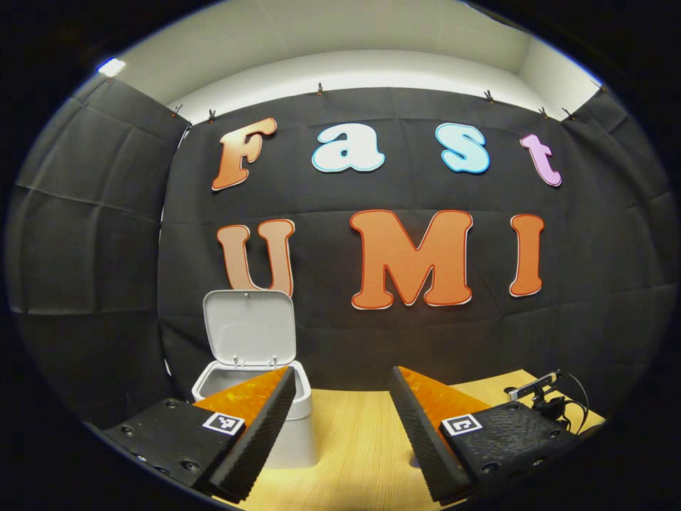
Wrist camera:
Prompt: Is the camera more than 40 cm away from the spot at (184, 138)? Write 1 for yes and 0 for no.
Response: 1

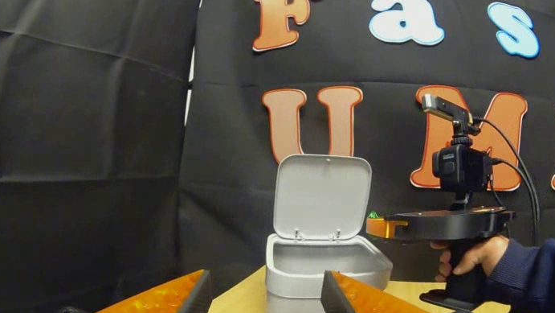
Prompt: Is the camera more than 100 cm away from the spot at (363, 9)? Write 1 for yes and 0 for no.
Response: 0

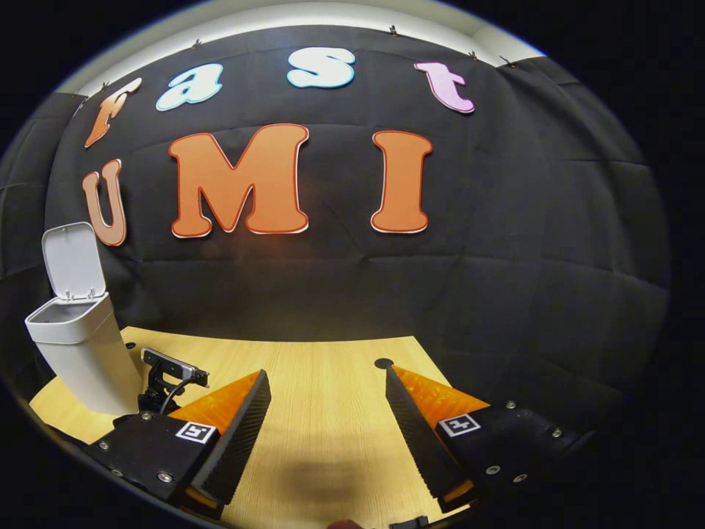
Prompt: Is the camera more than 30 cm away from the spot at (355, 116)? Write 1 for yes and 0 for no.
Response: 1

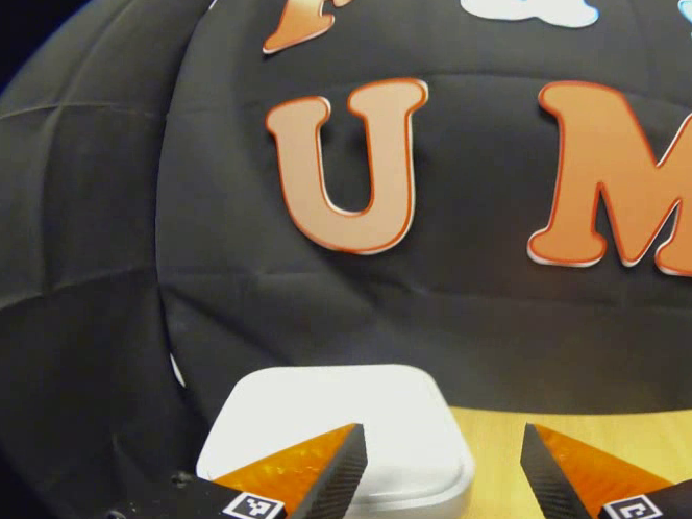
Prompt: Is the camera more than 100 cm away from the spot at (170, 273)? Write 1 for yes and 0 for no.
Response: 0

